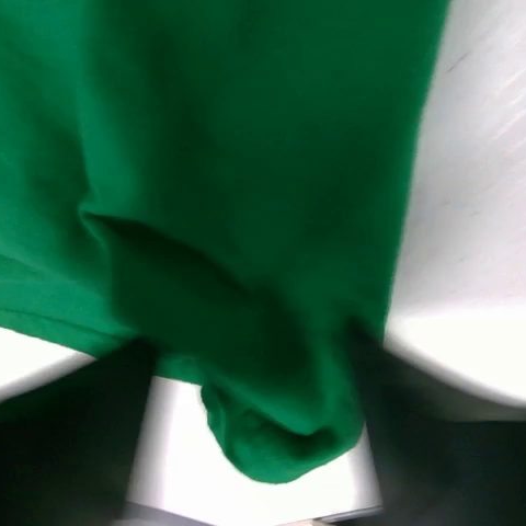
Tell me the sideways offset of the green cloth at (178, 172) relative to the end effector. left: 18 millimeters
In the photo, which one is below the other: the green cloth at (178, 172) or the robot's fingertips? the robot's fingertips
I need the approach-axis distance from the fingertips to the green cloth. 6 millimeters
